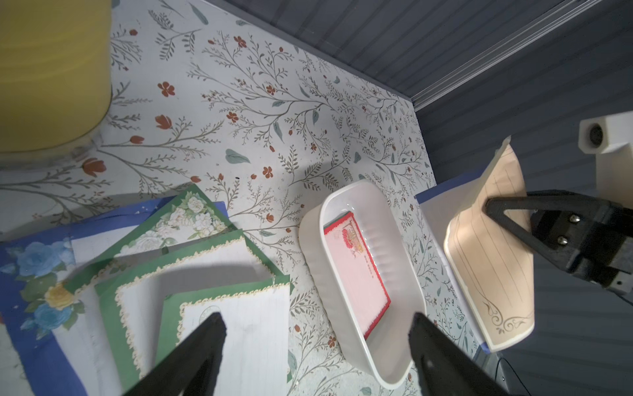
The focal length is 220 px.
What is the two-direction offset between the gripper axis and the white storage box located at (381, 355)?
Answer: Right: 3.8in; down: 9.9in
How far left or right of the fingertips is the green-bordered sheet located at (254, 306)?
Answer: Left: 2.5in
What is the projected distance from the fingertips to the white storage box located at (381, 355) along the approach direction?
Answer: 5.1in
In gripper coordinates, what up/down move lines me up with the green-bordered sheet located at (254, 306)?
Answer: Down: 4.3in
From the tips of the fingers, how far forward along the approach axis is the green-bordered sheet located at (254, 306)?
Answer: 3.7in
